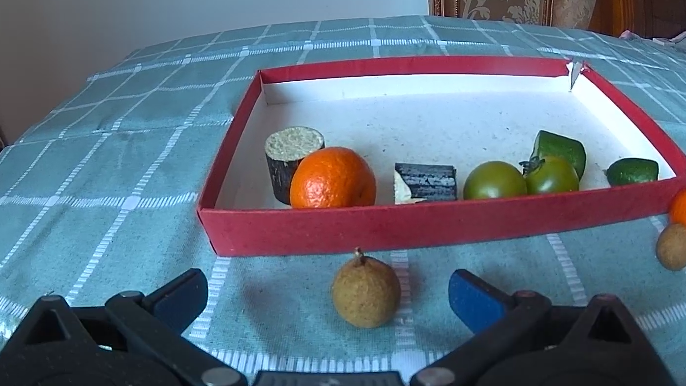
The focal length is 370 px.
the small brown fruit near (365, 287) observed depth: 132 millimetres.
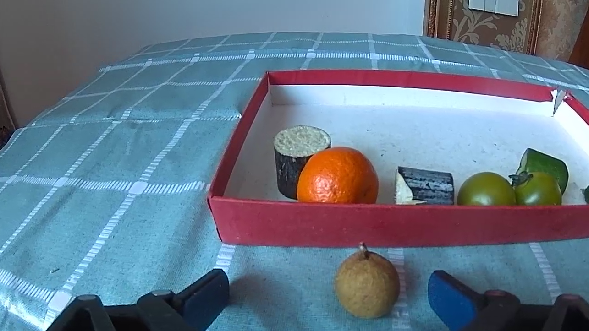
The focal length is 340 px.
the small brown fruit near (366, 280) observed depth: 131 millimetres.
